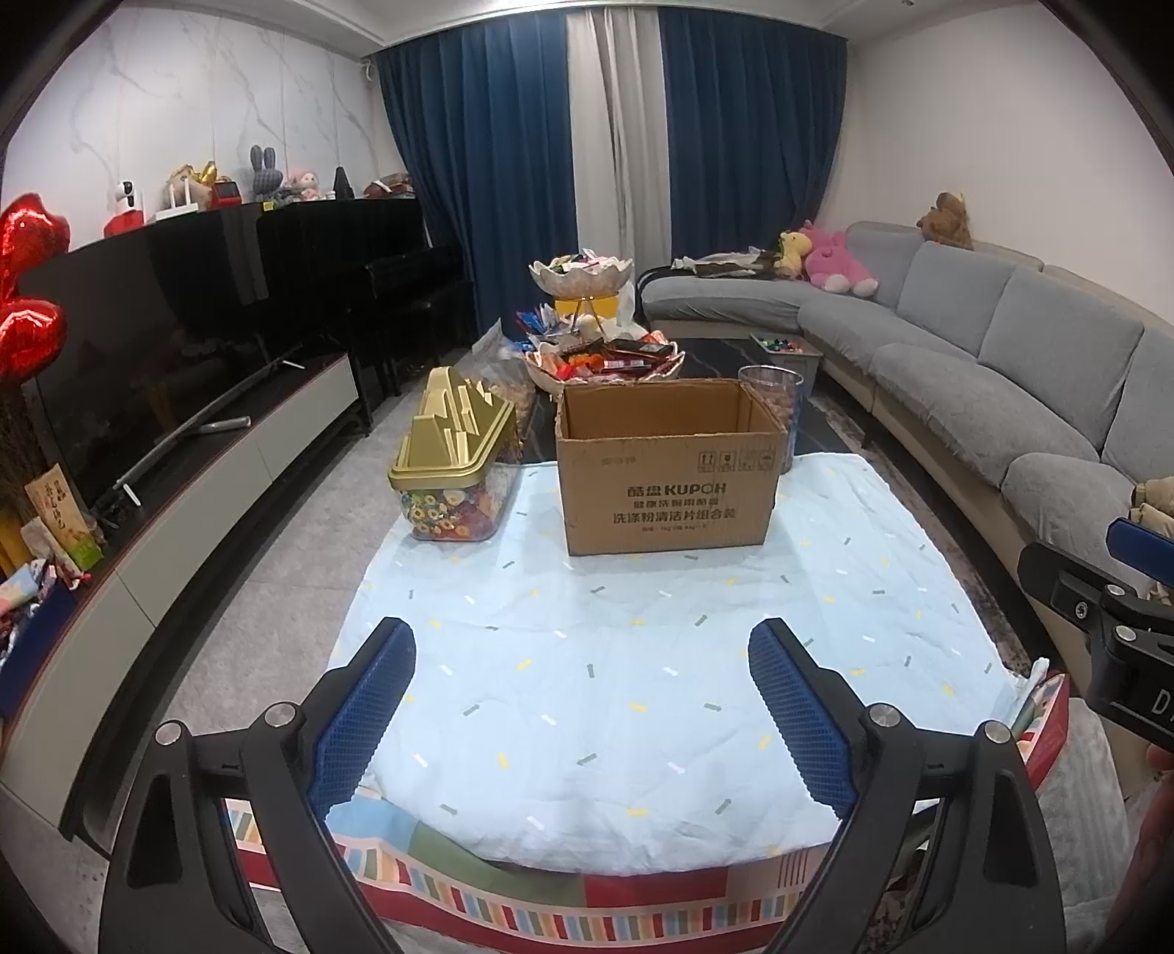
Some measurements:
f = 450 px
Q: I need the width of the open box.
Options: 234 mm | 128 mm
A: 234 mm
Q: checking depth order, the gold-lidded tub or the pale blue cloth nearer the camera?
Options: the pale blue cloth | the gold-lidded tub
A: the pale blue cloth
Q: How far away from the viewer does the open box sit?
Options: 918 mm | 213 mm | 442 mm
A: 442 mm
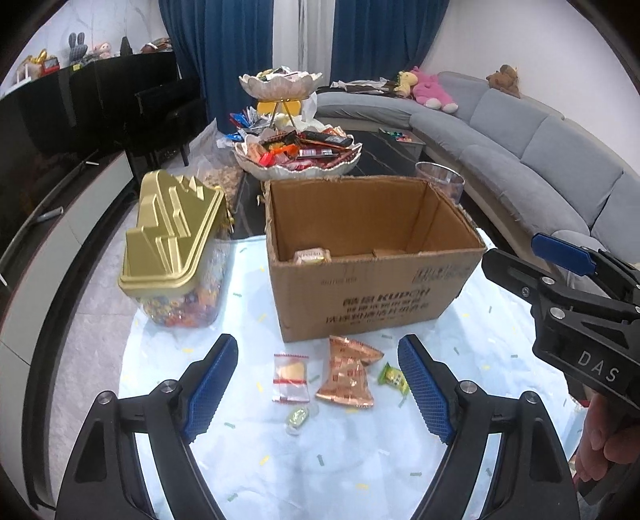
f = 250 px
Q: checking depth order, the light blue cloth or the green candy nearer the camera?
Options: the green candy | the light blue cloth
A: the light blue cloth
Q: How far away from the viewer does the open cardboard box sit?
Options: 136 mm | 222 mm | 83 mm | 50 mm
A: 222 mm
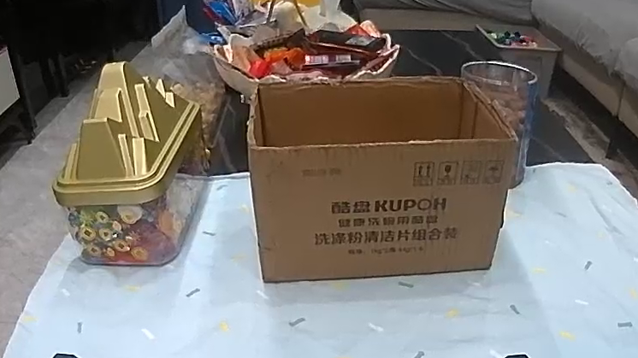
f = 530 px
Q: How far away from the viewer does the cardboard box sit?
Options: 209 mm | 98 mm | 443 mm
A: 443 mm
